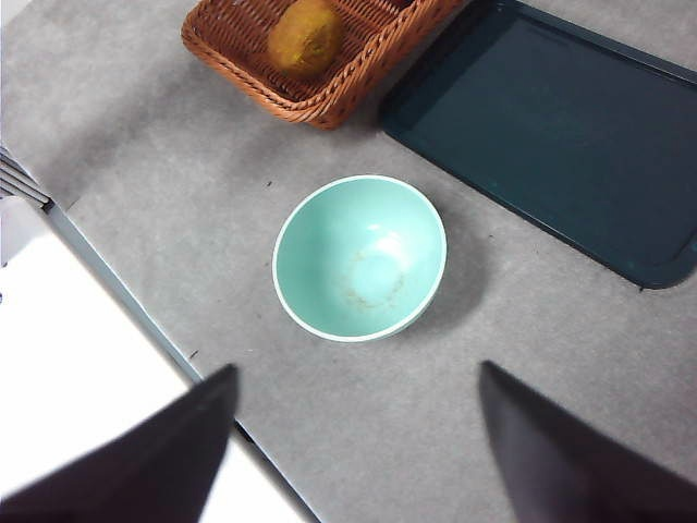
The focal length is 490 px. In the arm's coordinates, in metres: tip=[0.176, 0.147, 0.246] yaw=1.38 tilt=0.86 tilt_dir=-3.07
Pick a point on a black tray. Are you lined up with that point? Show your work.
Black tray: pixel (560, 120)
Spot straight below the gripper: (457, 453)
Gap right in the image ≈ 0.099 m
Gap up in the image ≈ 0.236 m
Image right, in the arm's axes = (cos(yaw), sin(yaw)) = (cos(1.38), sin(1.38)) = (0.190, 0.982)
Image up, in the arm's axes = (-sin(yaw), cos(yaw)) = (-0.982, 0.190)
Move = gap right × image right + gap up × image up = 0.099 × (0.190, 0.982) + 0.236 × (-0.982, 0.190) = (-0.213, 0.142) m
New position = tip + move = (0.176, 0.147) + (-0.213, 0.142) = (-0.037, 0.289) m
Distance to move = √((-0.213)² + 0.142²) = 0.256 m
Lined up (within 0.02 m)? 0.256 ≥ 0.02, so no
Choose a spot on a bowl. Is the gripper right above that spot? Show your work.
Bowl: pixel (359, 253)
Spot straight below the gripper: (457, 453)
Gap right in the image ≈ -0.062 m
Gap up in the image ≈ 0.145 m
Image right, in the arm's axes = (cos(yaw), sin(yaw)) = (cos(1.38), sin(1.38)) = (0.190, 0.982)
Image up, in the arm's axes = (-sin(yaw), cos(yaw)) = (-0.982, 0.190)
Move = gap right × image right + gap up × image up = -0.062 × (0.190, 0.982) + 0.145 × (-0.982, 0.190) = (-0.154, -0.033) m
New position = tip + move = (0.176, 0.147) + (-0.154, -0.033) = (0.022, 0.114) m
Distance to move = √((-0.154)² + (-0.033)²) = 0.157 m
Lined up (within 0.02 m)? 0.157 ≥ 0.02, so no
